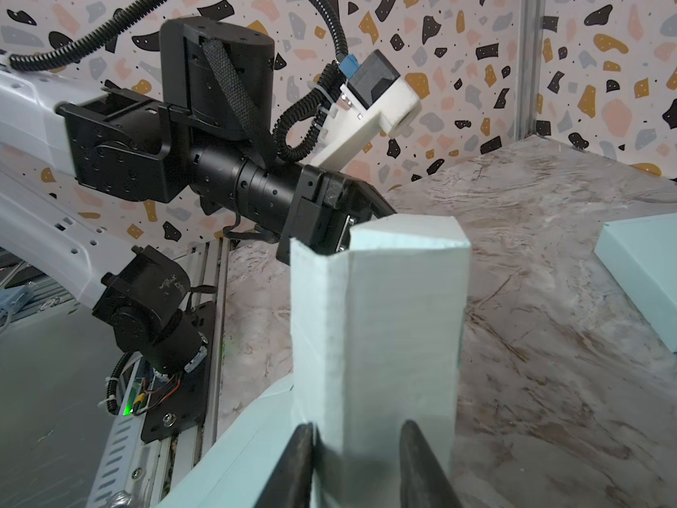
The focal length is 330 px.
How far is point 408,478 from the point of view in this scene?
0.07 metres

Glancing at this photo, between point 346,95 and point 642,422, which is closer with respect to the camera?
point 346,95

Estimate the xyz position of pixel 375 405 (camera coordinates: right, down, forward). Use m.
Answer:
(0.010, 0.036, 0.084)

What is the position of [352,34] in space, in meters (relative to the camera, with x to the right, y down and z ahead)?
(0.027, -0.377, 0.598)

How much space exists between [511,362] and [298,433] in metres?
0.31

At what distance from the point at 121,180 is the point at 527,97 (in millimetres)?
789

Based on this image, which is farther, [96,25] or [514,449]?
[96,25]

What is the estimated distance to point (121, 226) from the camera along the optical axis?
0.67 meters

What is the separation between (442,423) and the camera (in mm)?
90

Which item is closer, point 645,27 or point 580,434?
point 580,434

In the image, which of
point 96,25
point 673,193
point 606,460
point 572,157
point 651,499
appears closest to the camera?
point 651,499

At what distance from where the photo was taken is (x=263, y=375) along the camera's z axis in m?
0.41

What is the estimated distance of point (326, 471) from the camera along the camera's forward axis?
0.282ft

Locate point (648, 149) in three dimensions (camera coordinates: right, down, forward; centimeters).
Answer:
(52.2, -16.5, 52.0)

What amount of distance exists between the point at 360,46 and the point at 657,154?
53.7 centimetres

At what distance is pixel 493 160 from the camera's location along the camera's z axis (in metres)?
0.66

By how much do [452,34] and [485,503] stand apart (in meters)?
0.71

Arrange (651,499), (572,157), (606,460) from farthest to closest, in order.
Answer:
(572,157), (606,460), (651,499)

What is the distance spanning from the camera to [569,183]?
1.756 ft

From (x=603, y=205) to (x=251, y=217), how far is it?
0.51 meters

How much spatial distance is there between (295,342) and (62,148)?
25.8cm

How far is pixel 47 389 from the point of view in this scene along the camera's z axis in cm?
49.2

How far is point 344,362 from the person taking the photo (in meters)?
0.08
